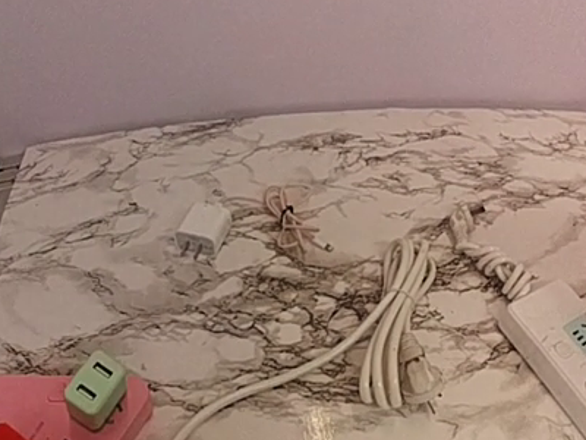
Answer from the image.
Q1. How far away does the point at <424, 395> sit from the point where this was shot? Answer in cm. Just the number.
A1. 32.5

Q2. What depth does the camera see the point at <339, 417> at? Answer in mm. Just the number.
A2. 344

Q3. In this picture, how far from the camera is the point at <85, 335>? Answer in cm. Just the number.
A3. 39.0

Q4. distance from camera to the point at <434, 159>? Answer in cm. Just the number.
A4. 59.0

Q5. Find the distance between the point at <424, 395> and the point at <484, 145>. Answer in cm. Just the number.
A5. 40.5

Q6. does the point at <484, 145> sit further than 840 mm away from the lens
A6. No

